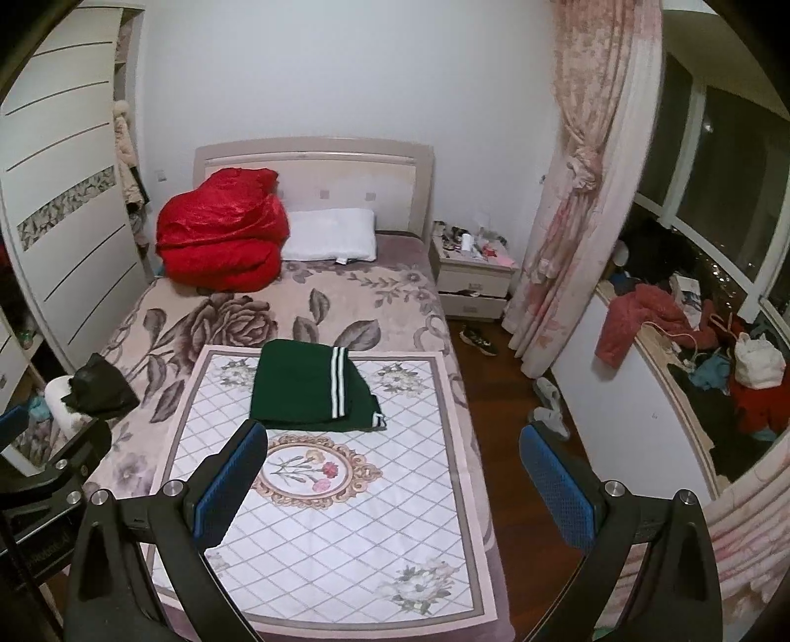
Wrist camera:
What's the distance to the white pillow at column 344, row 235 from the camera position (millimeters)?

approx. 1516 millimeters

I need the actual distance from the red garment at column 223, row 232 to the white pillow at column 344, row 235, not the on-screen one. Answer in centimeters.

approx. 61.6 centimeters

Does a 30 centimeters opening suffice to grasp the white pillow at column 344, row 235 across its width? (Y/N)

N

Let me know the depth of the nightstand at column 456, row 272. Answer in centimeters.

approx. 164.9 centimeters

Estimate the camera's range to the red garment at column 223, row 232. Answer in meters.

approx. 1.145 meters

